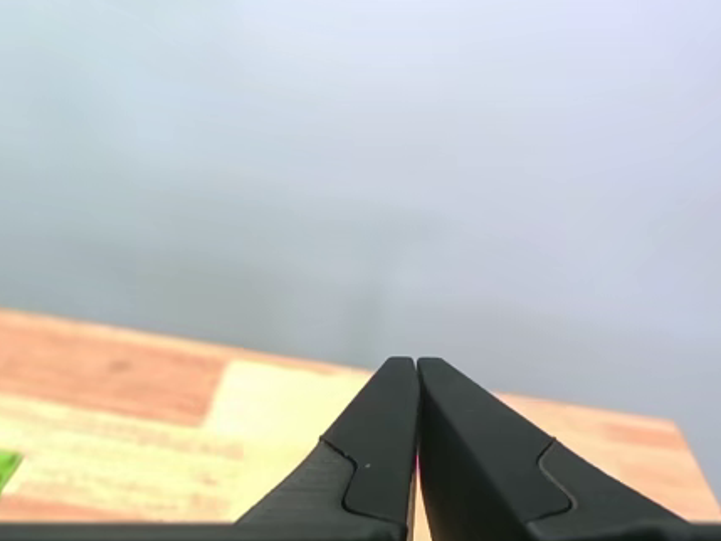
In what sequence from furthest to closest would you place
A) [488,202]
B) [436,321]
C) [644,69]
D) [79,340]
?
1. [436,321]
2. [488,202]
3. [644,69]
4. [79,340]

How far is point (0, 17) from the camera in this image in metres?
0.939

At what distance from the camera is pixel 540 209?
1008mm

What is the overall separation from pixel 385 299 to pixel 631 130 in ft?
1.497

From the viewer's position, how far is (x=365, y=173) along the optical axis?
1008 millimetres

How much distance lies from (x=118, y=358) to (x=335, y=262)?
605 millimetres

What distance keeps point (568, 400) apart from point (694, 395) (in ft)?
0.692

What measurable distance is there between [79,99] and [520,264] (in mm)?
720

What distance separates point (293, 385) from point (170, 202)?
0.639 m

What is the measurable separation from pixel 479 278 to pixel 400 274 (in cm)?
12.7

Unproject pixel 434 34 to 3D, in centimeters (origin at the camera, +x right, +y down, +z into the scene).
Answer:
(10.2, -32.4, 90.7)

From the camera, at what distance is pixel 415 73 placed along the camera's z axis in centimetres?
93.1

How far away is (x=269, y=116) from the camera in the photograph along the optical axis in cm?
97.8

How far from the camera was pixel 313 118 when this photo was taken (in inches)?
38.30

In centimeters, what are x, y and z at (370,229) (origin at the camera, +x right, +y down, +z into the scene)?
(1.6, -6.5, 105.0)

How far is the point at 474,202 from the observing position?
101.3 cm

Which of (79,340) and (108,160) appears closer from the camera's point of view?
(79,340)

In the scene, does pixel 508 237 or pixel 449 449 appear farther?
pixel 508 237

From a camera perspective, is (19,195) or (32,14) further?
(19,195)

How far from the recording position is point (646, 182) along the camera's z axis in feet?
3.199

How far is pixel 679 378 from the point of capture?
111.9 cm

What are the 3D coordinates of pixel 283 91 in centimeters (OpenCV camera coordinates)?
(-11.2, -25.9, 95.9)

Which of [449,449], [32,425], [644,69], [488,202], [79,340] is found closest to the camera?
[449,449]
